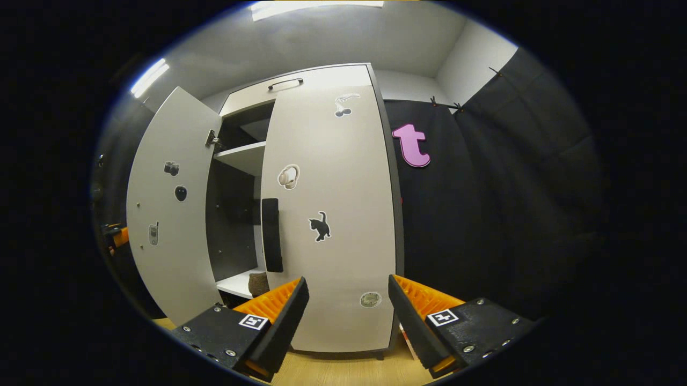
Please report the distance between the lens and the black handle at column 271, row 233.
11.3 in.

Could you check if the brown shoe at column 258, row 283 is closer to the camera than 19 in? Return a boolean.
True

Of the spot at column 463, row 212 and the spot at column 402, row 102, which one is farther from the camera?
The spot at column 402, row 102.

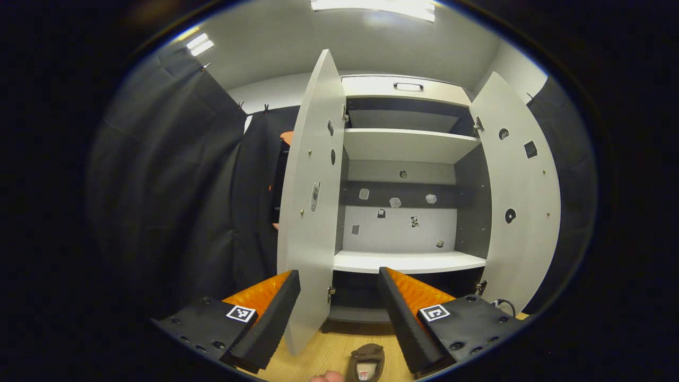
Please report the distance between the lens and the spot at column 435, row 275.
20.4 in.

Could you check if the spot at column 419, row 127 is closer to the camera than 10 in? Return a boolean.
False

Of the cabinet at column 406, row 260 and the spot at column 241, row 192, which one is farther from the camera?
The spot at column 241, row 192.

